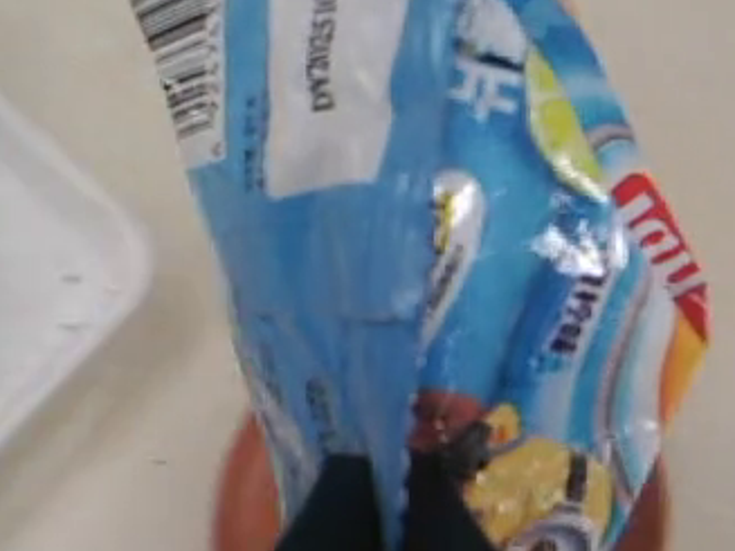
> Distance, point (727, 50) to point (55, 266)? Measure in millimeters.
250 mm
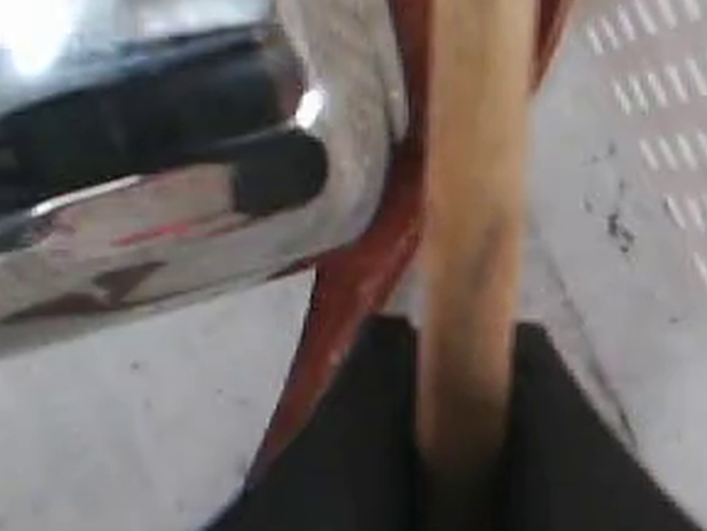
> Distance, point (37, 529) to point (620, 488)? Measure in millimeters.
118 mm
